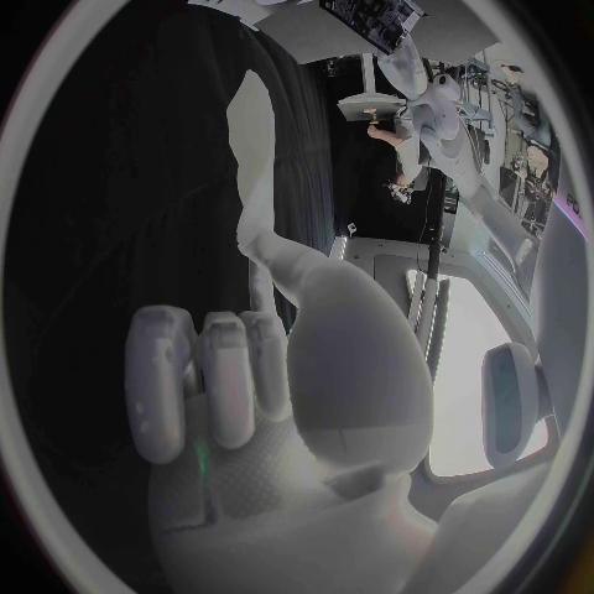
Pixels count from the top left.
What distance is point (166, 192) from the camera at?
The camera is 392 millimetres from point (166, 192).
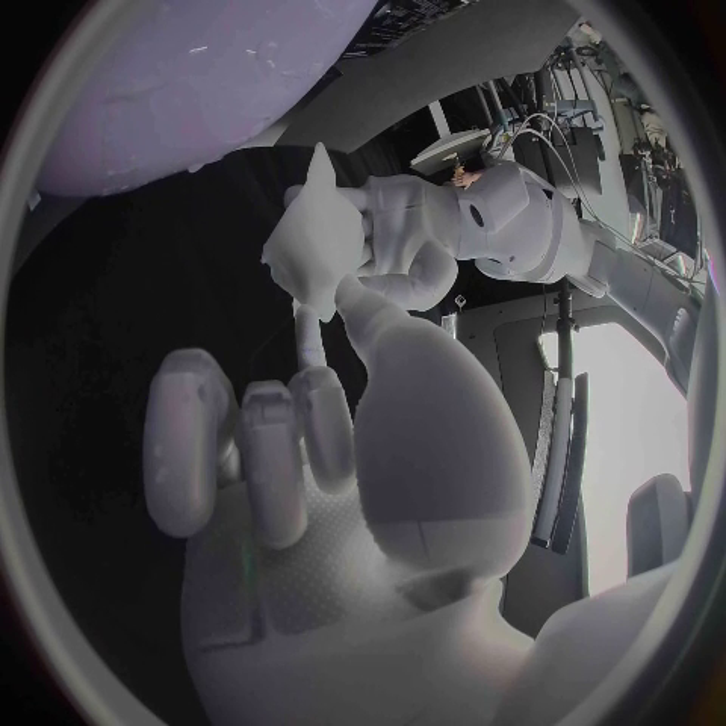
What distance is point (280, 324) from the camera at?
The camera is 660 millimetres from point (280, 324).
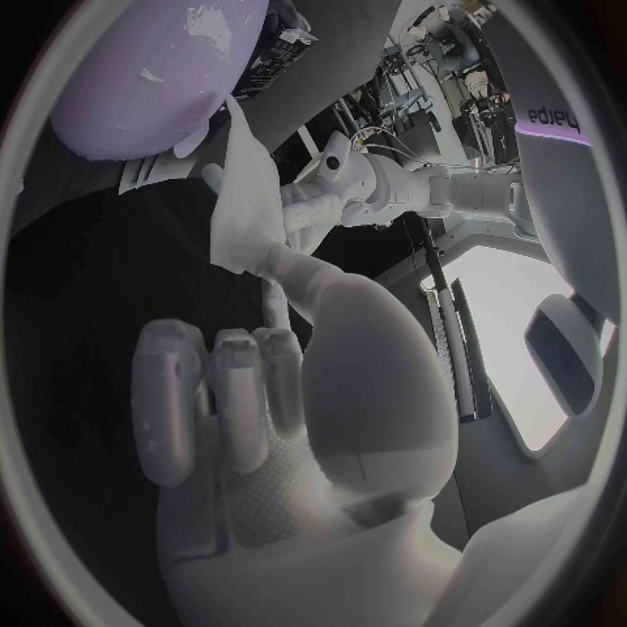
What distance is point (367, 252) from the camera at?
The camera is 2794 millimetres from point (367, 252).
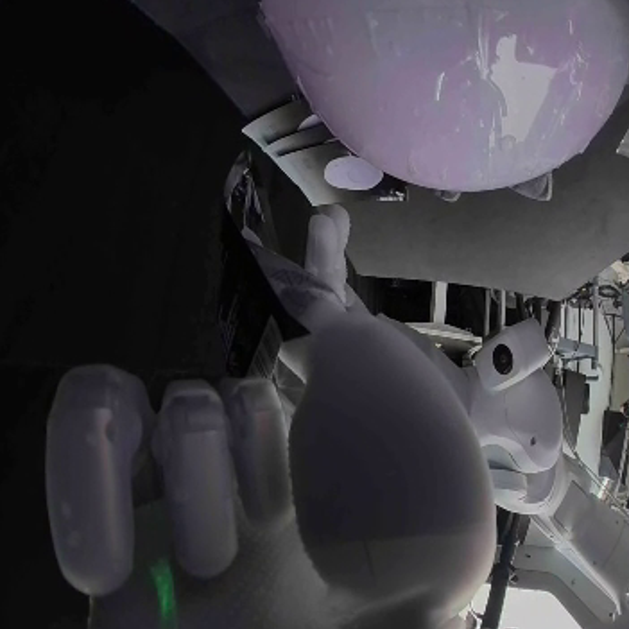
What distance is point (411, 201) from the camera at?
The camera is 379 millimetres from point (411, 201).
